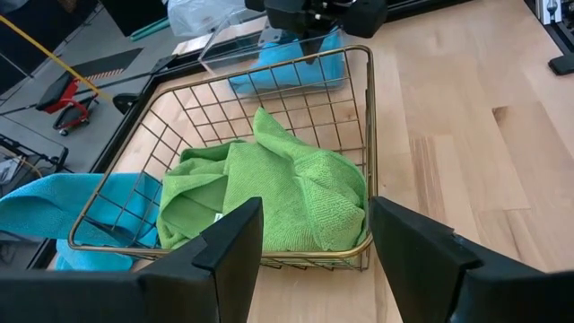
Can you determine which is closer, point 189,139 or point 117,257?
point 117,257

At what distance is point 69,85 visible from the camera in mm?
2829

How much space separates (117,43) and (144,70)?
4.803 feet

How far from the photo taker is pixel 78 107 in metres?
2.76

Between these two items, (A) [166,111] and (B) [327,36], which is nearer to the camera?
(B) [327,36]

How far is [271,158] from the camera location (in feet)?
1.10

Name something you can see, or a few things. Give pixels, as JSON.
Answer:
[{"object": "wire basket", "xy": [368, 135]}]

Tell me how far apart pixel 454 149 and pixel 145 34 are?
4519 mm

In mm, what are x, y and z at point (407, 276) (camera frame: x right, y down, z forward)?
(33, 31, 80)

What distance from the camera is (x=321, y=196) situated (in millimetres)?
235

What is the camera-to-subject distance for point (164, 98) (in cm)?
64.7

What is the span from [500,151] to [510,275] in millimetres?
310

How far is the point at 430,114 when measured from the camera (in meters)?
0.36

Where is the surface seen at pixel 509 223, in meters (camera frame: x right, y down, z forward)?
(0.199, 0.054, 0.259)

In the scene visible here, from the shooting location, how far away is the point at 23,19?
4456 mm

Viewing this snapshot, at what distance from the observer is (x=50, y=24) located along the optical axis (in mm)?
4778

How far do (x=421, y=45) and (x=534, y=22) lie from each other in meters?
0.14

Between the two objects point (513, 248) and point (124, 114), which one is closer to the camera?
point (513, 248)
